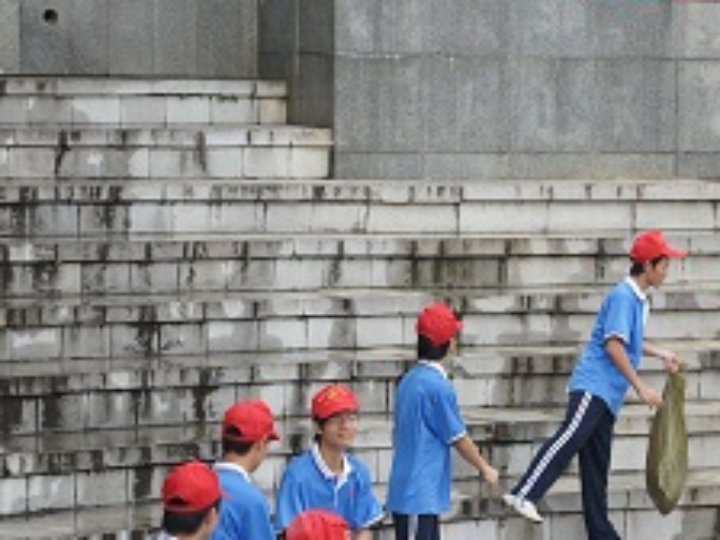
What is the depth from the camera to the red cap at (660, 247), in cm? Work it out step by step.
Edges: (629, 258), (684, 250)
Actual span across the view ≈ 28.0 cm
Apparent span = √((684 - 629)² + (258 - 250)²) = 56 px
Focal length ≈ 3690 px
Depth = focal length × actual span / apparent span = 3690 × 28.0 / 56 = 1845.0 cm
